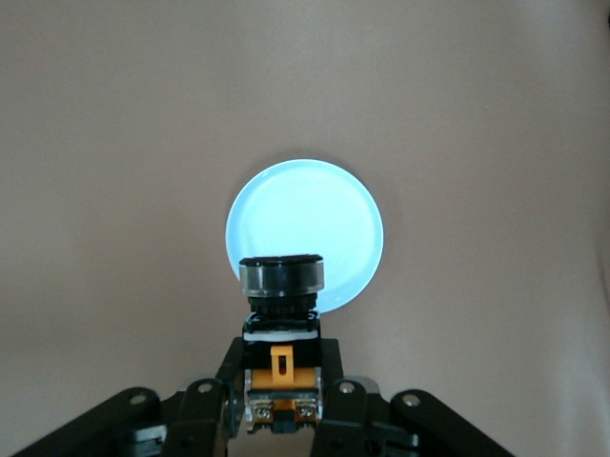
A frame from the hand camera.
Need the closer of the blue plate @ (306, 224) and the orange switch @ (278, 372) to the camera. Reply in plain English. The orange switch is closest.
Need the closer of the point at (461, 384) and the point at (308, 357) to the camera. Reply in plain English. The point at (308, 357) is closest.
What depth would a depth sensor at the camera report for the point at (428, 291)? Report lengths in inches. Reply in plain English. I'd say 18.2 inches.
